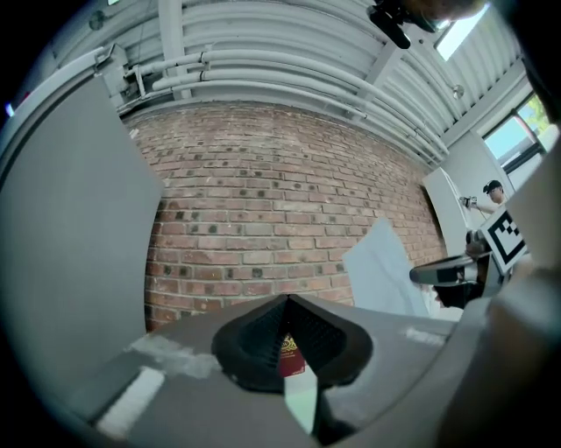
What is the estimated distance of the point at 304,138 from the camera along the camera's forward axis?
0.811 m

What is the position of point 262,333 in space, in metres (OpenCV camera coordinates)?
(-0.012, 0.067, 0.068)

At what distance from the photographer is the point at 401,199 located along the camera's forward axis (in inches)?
32.73

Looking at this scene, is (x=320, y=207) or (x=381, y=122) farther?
(x=381, y=122)

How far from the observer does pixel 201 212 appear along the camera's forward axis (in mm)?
518

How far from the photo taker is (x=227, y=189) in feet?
1.890

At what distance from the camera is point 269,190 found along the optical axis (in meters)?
0.615

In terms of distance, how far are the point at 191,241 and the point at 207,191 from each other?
24.2cm

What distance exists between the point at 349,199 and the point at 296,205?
1.067 feet

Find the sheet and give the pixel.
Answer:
(381, 281)

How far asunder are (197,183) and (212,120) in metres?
0.592

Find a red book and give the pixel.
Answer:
(288, 354)

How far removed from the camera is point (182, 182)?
54.3 centimetres

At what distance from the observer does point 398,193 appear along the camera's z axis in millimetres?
845

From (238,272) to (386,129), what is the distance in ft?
6.330

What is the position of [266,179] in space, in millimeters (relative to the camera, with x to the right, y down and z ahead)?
(-78, -231, 632)

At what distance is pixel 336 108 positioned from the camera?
1.004 m

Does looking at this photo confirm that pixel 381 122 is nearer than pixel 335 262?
No

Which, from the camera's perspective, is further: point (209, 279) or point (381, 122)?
point (381, 122)
